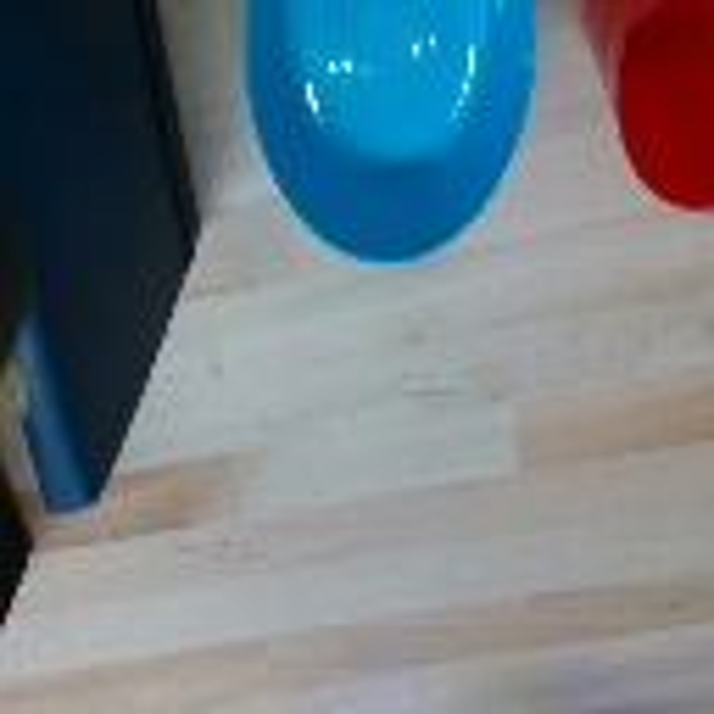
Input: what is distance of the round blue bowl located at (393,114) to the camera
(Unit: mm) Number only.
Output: 317
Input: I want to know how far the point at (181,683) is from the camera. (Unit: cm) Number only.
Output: 45.6
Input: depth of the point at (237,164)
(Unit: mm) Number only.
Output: 330
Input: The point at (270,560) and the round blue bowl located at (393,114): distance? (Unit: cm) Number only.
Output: 21.5
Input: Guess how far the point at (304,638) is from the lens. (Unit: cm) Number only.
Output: 44.1
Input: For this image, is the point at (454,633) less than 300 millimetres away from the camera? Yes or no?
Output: No.
